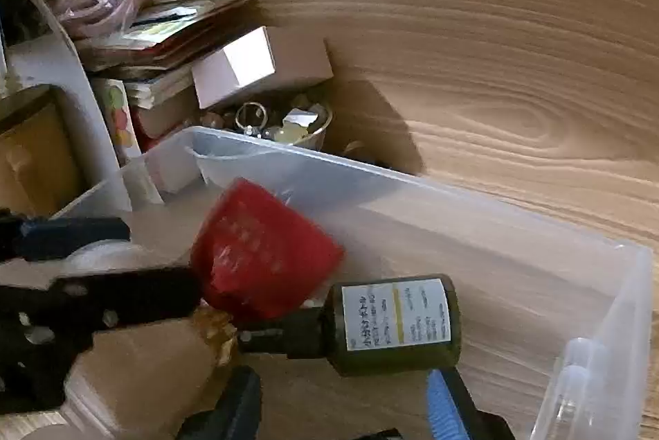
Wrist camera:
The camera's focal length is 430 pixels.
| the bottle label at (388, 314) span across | 0.03 m |
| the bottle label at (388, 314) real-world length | 0.04 m |
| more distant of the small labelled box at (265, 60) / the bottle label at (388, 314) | the small labelled box |
